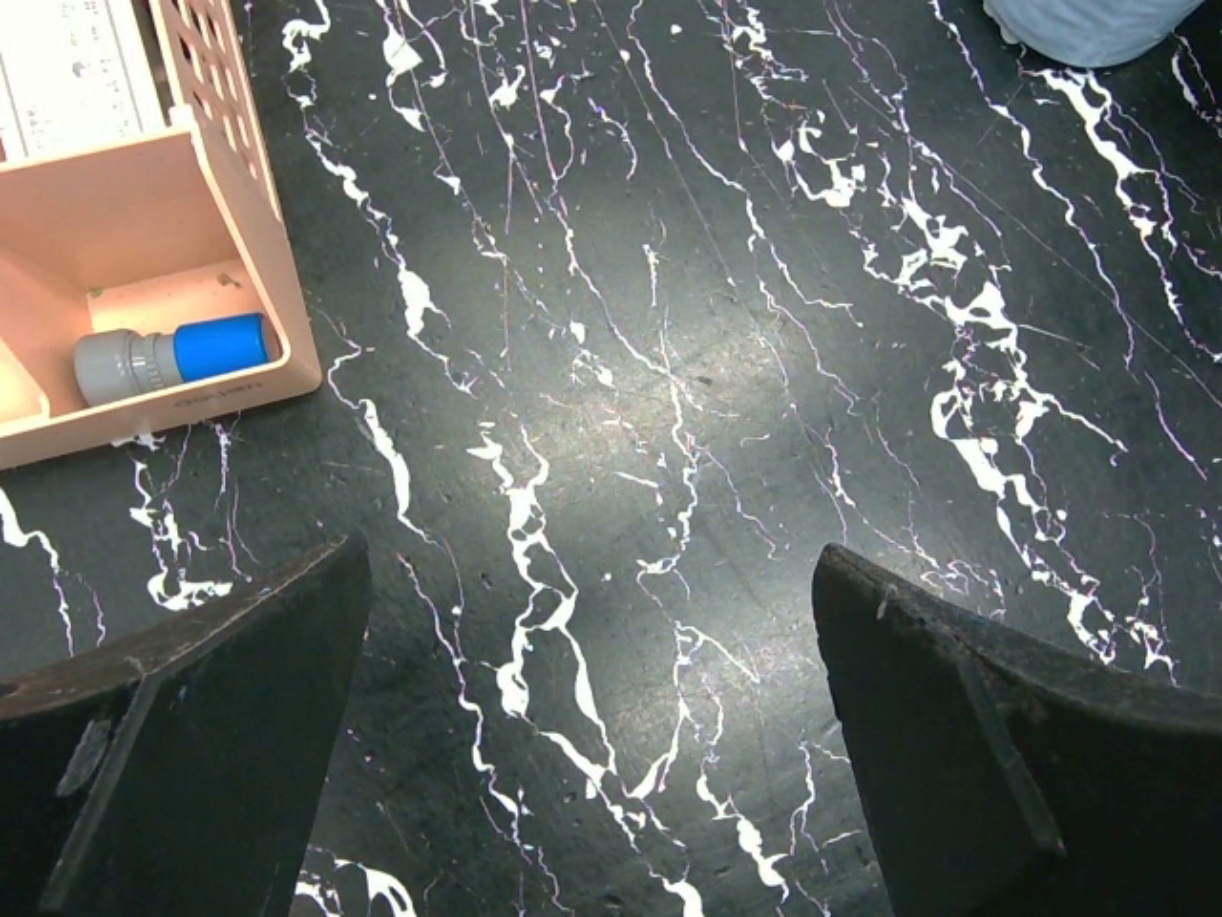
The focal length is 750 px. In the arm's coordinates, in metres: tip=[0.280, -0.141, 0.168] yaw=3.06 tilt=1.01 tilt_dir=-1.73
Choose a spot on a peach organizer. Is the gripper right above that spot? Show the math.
Peach organizer: pixel (146, 234)
Spot straight below the gripper: (552, 563)
Gap right in the picture ≈ -0.149 m
Gap up in the picture ≈ 0.116 m
Picture right, in the arm's axes = (cos(yaw), sin(yaw)) = (cos(3.06), sin(3.06)) = (-0.997, 0.082)
Picture up, in the arm's axes = (-sin(yaw), cos(yaw)) = (-0.082, -0.997)
Move = gap right · picture right + gap up · picture up = -0.149 · (-0.997, 0.082) + 0.116 · (-0.082, -0.997) = (0.139, -0.128) m
New position = tip + move = (0.280, -0.141) + (0.139, -0.128) = (0.419, -0.269) m
Length of the move = √(0.139² + (-0.128)²) = 0.189 m
Lined up (within 0.02 m)? 0.189 ≥ 0.02, so no
